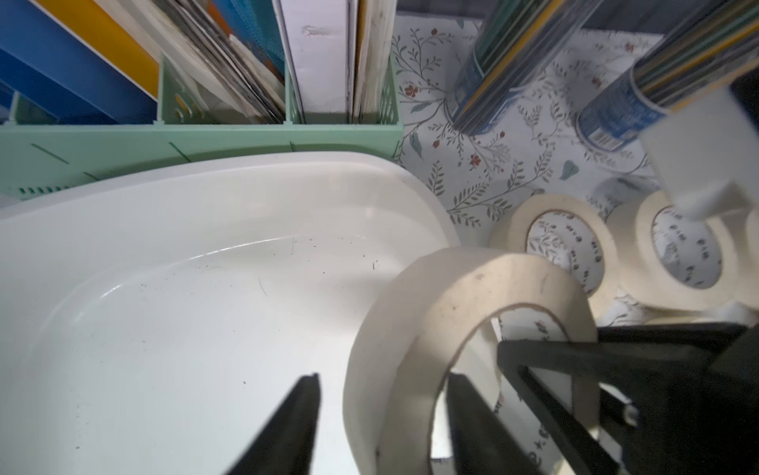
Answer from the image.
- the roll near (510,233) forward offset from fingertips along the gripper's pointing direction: 0.158 m.
